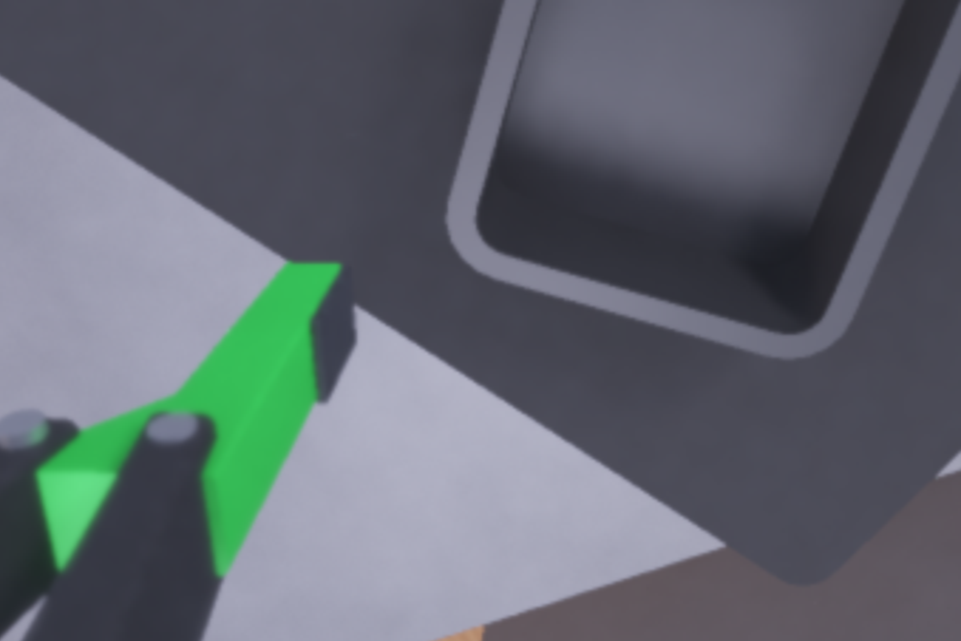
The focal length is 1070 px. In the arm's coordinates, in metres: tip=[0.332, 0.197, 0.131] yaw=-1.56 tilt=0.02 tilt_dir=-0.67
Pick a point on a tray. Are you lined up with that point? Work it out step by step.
Tray: at (721, 52)
Spot straight below the gripper: (671, 49)
Gap right in the picture ≈ 0.013 m
Gap up in the picture ≈ 0.000 m
Picture right, in the arm's axes = (cos(yaw), sin(yaw)) = (cos(-1.56), sin(-1.56)) = (0.011, -1.000)
Picture up, in the arm's axes = (-sin(yaw), cos(yaw)) = (1.000, 0.011)
Move = gap right × picture right + gap up × picture up = 0.013 × (0.011, -1.000) + 0.000 × (1.000, 0.011) = (0.000, -0.013) m
Target = tip + move = (0.332, 0.197) + (0.000, -0.013) = (0.332, 0.184) m
Length of the move = √(0.000² + (-0.013)²) = 0.013 m
Lined up (within 0.02 m)? 0.013 < 0.02, so yes
